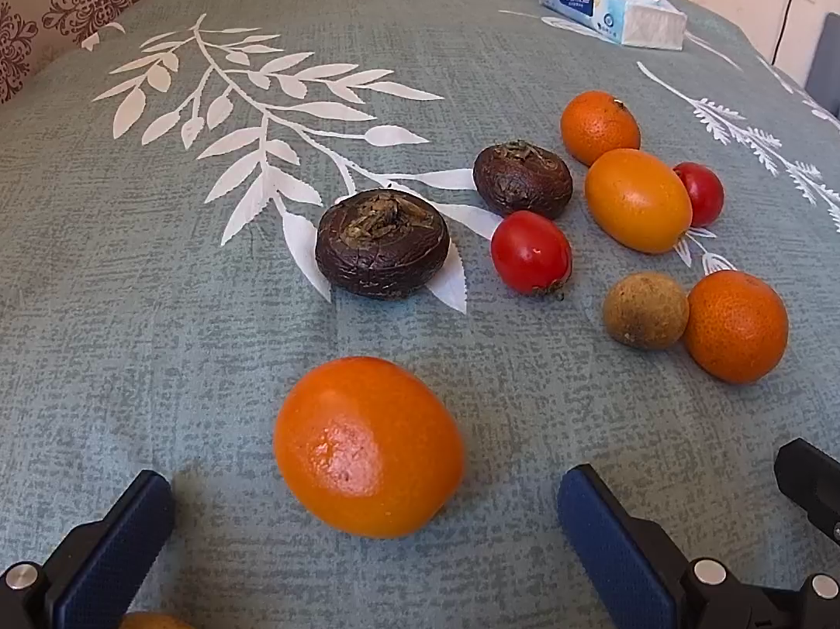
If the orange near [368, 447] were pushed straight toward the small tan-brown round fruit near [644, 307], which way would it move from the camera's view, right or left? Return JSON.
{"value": "right"}

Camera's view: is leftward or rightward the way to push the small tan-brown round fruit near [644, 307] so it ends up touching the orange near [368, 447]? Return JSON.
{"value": "leftward"}

